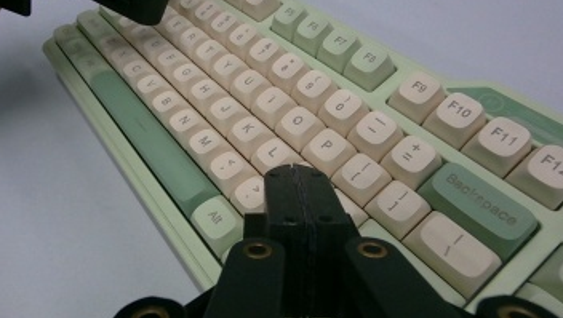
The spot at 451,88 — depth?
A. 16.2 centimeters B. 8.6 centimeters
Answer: A.
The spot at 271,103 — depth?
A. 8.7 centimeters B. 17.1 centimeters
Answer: B.
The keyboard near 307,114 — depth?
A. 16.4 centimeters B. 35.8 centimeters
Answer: A.
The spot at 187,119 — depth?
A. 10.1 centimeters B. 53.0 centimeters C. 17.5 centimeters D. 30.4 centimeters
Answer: C.
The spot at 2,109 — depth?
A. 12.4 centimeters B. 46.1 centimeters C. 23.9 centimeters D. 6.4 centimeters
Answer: C.
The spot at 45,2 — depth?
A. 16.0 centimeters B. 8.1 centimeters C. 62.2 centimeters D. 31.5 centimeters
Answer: D.
